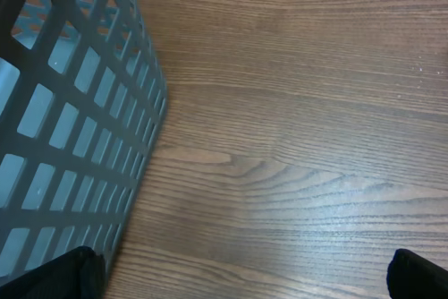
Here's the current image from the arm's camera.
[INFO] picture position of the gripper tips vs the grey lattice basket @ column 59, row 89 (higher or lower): lower
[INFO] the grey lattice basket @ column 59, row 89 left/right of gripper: left
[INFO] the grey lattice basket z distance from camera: 6 inches
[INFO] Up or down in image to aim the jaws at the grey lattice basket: up
